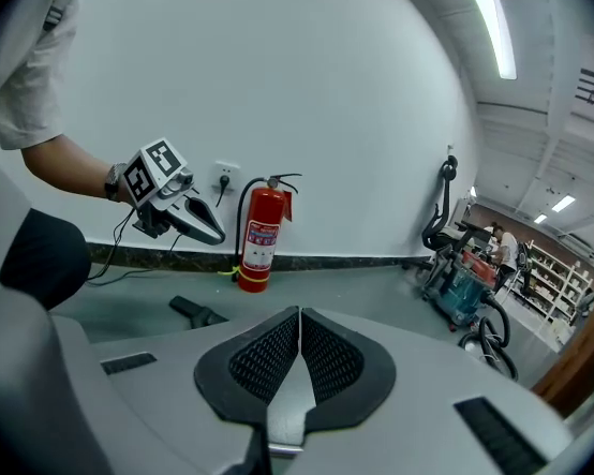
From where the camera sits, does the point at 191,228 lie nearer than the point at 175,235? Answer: yes
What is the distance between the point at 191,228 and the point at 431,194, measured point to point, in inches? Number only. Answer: 71.3
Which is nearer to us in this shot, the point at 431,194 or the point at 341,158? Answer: point at 341,158
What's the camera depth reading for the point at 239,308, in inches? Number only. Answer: 22.0
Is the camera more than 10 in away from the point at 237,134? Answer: yes
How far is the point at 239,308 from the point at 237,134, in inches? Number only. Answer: 24.6
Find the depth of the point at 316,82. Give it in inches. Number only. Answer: 19.6
